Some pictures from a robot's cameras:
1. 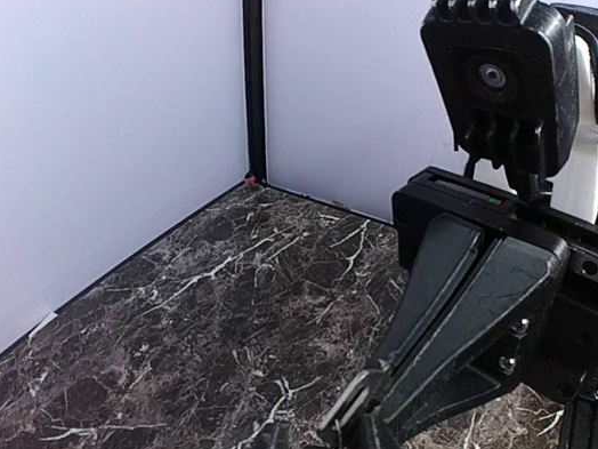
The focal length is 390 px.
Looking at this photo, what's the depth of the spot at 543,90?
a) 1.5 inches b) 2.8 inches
b
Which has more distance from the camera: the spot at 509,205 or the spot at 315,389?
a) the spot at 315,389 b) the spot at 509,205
a
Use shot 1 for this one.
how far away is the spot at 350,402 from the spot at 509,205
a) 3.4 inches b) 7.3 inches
a
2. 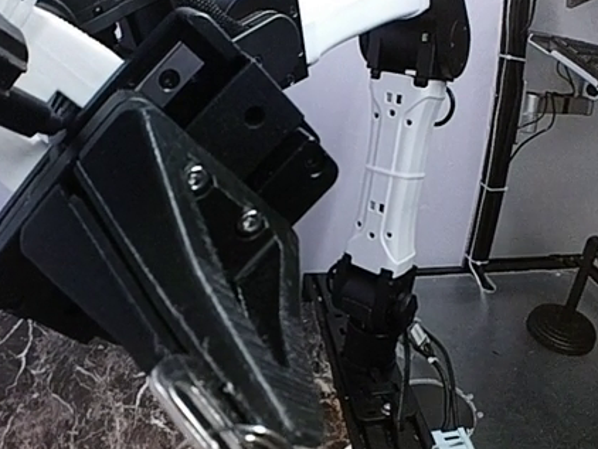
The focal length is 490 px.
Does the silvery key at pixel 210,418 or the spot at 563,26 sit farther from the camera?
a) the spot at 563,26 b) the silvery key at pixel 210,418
a
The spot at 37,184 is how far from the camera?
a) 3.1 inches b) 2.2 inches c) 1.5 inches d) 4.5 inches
d
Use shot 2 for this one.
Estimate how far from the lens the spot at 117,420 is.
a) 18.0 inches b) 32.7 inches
a
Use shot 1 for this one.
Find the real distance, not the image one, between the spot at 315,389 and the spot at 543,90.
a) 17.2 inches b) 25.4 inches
a
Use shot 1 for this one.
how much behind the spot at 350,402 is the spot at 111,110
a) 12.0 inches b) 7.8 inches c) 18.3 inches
c
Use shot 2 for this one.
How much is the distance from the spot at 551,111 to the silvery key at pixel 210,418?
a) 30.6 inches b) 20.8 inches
a
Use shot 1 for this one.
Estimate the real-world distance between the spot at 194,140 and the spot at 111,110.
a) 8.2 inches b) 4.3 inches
a
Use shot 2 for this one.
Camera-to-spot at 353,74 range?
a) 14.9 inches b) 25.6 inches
b
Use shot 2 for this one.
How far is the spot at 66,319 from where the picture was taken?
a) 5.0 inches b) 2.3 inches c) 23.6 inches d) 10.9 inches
a
